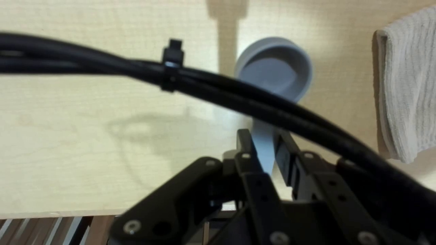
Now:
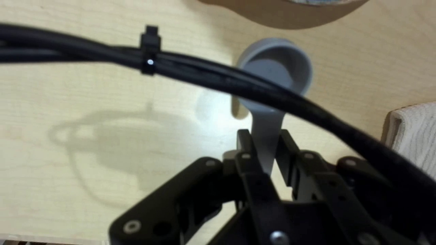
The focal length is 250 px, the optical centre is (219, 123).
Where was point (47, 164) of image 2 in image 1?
[61, 144]
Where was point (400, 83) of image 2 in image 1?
out of view
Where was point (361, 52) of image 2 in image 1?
out of view
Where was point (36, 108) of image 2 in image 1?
[36, 93]
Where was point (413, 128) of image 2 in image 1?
[402, 42]
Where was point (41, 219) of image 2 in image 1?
[71, 196]
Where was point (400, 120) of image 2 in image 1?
[385, 37]
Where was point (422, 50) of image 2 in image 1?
out of view
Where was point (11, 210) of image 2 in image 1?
[45, 191]
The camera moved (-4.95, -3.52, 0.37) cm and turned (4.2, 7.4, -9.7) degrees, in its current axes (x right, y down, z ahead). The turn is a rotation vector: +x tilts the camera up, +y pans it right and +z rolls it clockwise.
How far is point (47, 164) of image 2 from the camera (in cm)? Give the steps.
Match in image 1: (61, 144)
Lens distortion: small
With the camera's turn undone = (61, 144) rotated by (-4.2, -7.4, 9.7) degrees = (7, 133)
Disparity in x = 7 - 47 = -40 px
Pixels from centre = 7 - 219 = -212 px
Depth = (focal length × move right - pixels from centre × move ahead) / disparity = (250 × (-4.95) - (-212) × 0.37) / (-40) = (-1237.5 - (-78.44)) / (-40) = -1159.06 / (-40) = 29.0 cm
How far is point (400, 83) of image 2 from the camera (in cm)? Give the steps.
Match in image 1: out of view, so can't triangulate
Depth ≈ 25.1 cm
